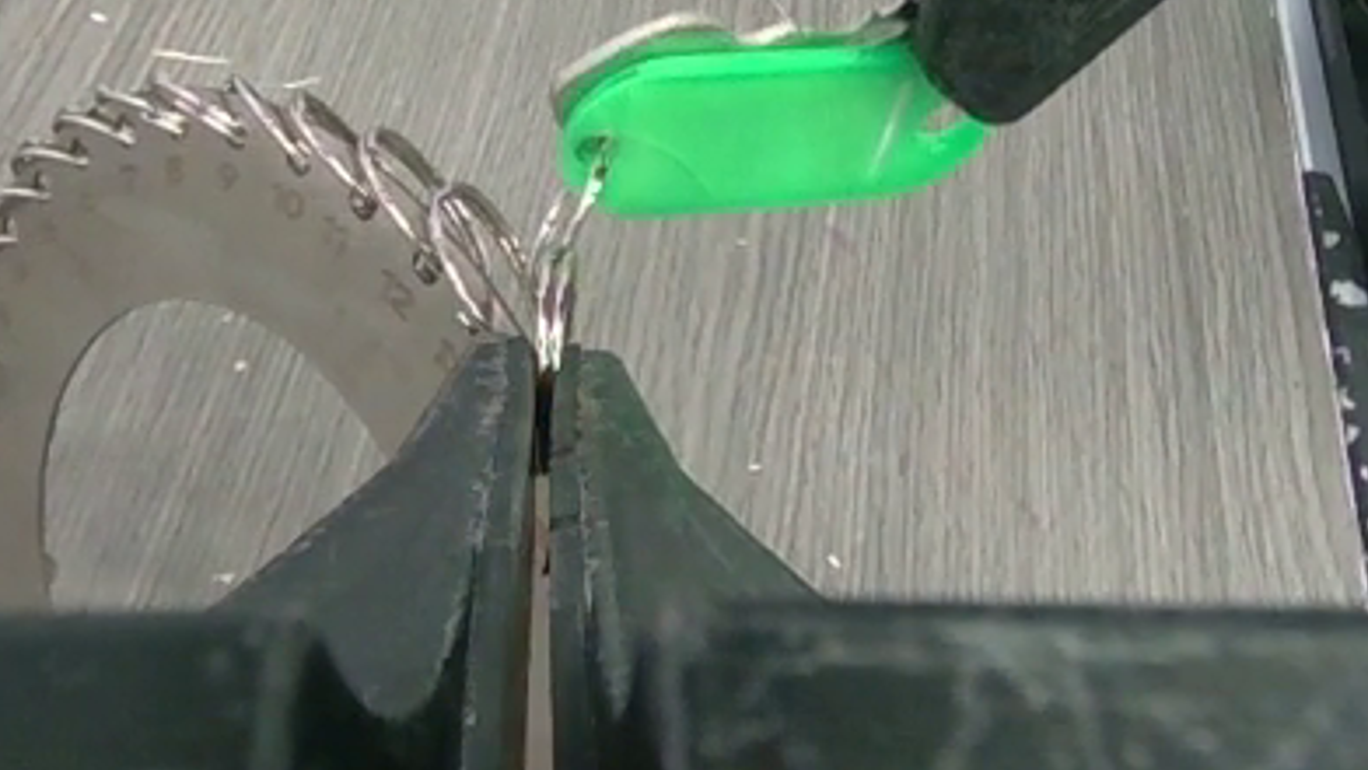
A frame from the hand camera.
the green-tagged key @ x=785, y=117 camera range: 15.5 centimeters.
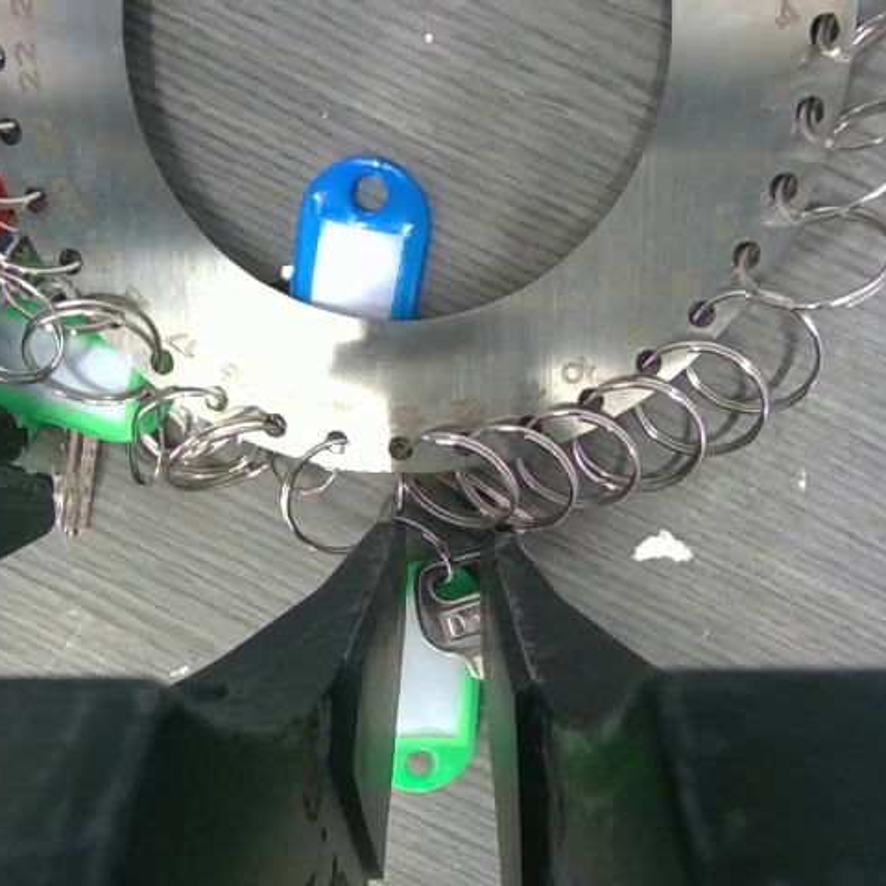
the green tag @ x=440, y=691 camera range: 16.0 centimeters.
